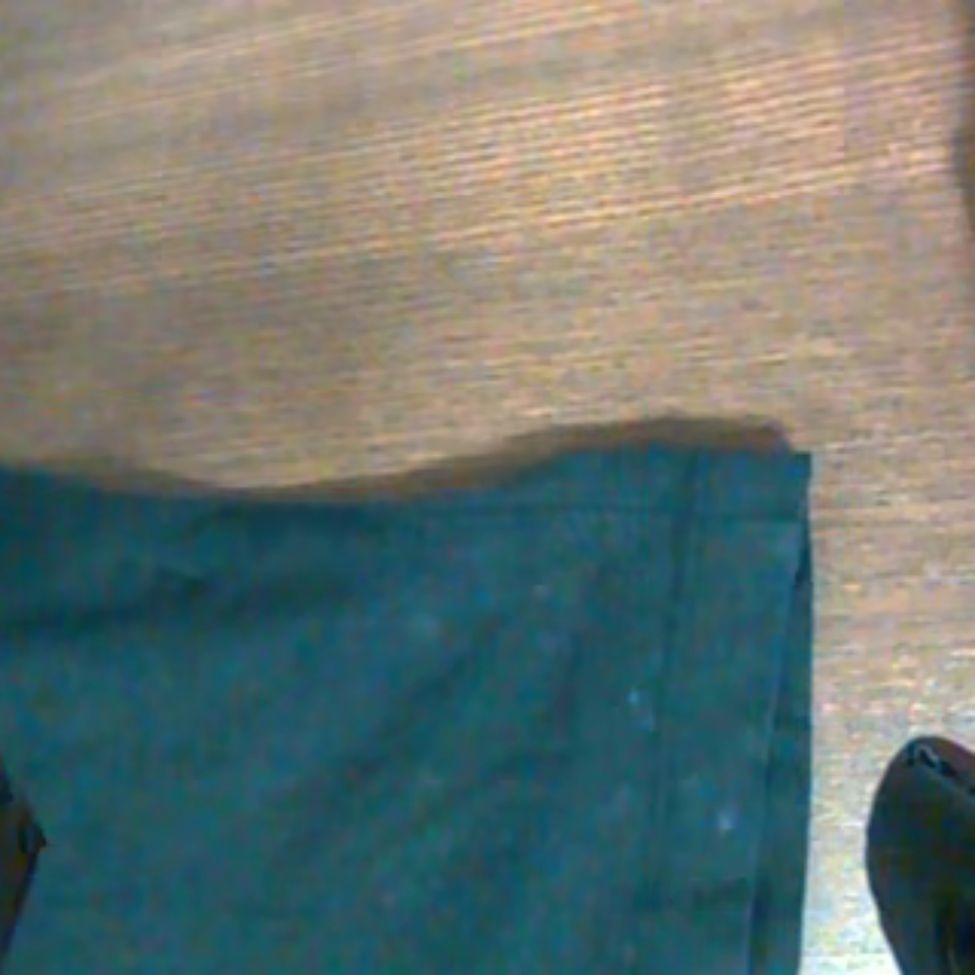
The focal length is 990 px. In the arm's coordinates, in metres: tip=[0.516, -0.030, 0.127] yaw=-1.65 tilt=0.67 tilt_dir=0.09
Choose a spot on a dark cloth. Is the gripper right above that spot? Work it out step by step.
Dark cloth: at (397, 732)
Spot straight below the gripper: (527, 834)
Error right in the picture ≈ -0.030 m
Error up in the picture ≈ 0.022 m
Picture right, in the arm's axes = (cos(yaw), sin(yaw)) = (cos(-1.65), sin(-1.65)) = (-0.079, -0.997)
Picture up, in the arm's axes = (-sin(yaw), cos(yaw)) = (0.997, -0.079)
Move = error right × picture right + error up × picture up = -0.030 × (-0.079, -0.997) + 0.022 × (0.997, -0.079) = (0.024, 0.028) m
New position = tip + move = (0.516, -0.030) + (0.024, 0.028) = (0.540, -0.002) m
Distance to move = √(0.024² + 0.028²) = 0.037 m
Lined up (within 0.02 m)? 0.037 ≥ 0.02, so no
